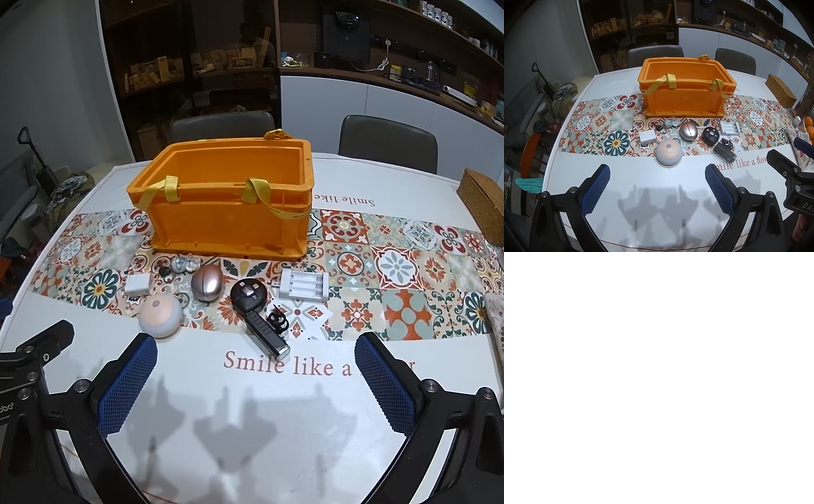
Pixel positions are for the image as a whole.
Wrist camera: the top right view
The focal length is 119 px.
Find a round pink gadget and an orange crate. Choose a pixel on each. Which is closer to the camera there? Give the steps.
Round pink gadget: pixel (669, 152), depth ≈ 30.0 cm
Orange crate: pixel (684, 97), depth ≈ 34.0 cm
Depths: 30.0 < 34.0
Closer to the camera: round pink gadget
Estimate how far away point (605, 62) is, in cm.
106.4
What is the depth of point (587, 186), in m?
0.072
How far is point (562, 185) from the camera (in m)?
0.282
